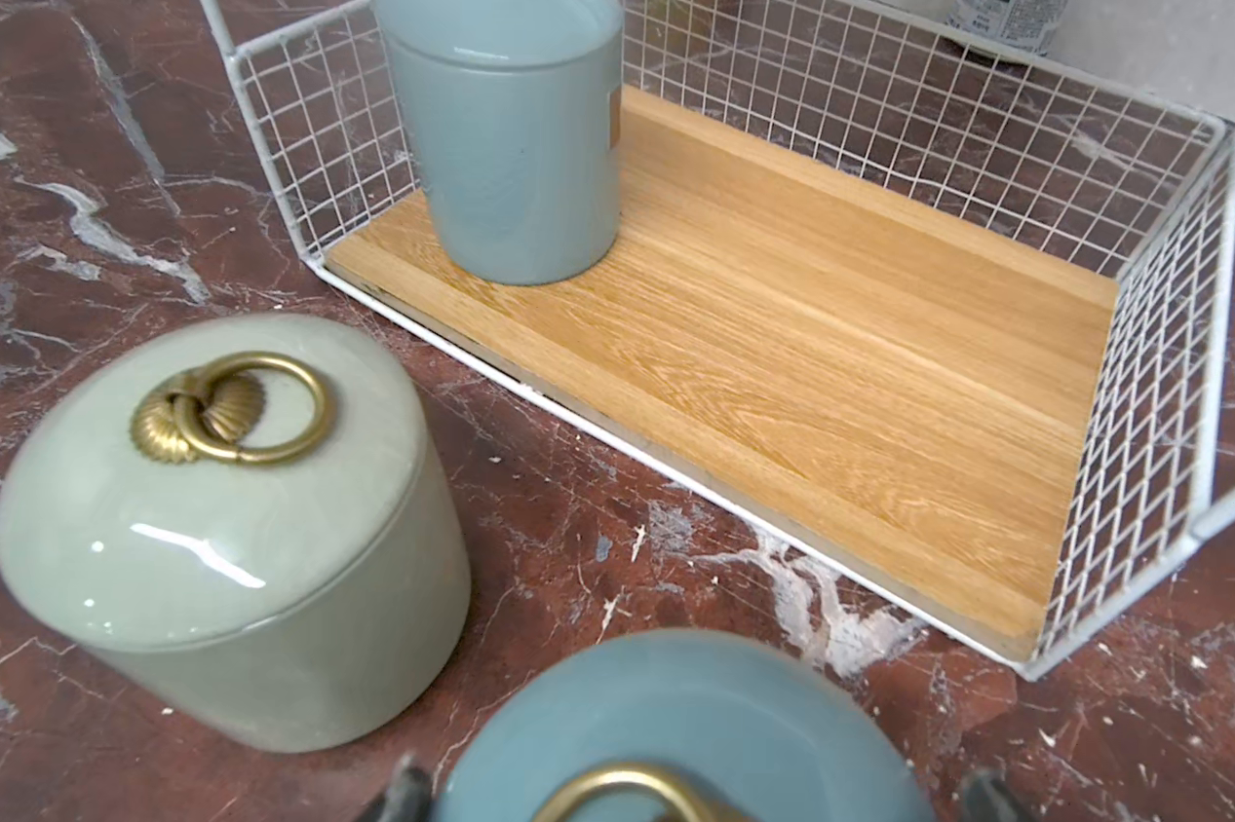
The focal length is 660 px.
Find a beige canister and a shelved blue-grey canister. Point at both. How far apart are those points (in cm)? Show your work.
Beige canister: pixel (227, 522), depth ≈ 11.5 cm
Shelved blue-grey canister: pixel (500, 22), depth ≈ 20.5 cm
Gap across the image ≈ 13.4 cm
Depth gap = 20.5 − 11.5 = 9.0 cm
Total distance = √(gap across the image² + depth gap²) = √(13.4² + 9.0²) = 16.1 cm
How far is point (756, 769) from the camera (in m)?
0.089
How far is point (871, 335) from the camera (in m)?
0.268
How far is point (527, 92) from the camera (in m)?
0.210
